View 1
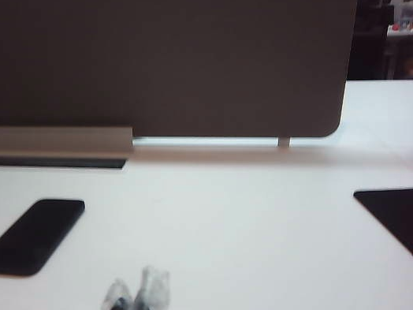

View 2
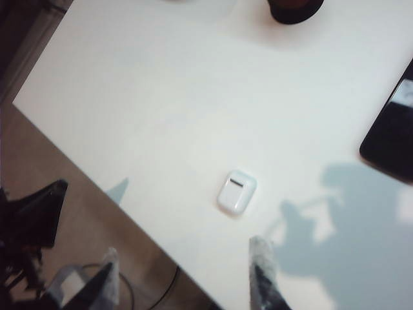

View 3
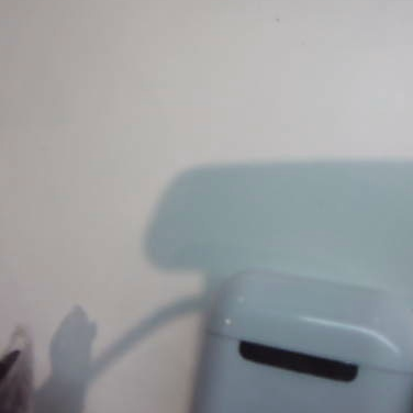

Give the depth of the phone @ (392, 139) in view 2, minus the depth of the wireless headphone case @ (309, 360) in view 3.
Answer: 253 millimeters
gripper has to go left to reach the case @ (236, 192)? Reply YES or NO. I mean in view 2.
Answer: NO
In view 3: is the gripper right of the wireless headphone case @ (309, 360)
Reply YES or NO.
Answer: NO
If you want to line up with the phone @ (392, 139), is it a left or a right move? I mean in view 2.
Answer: right
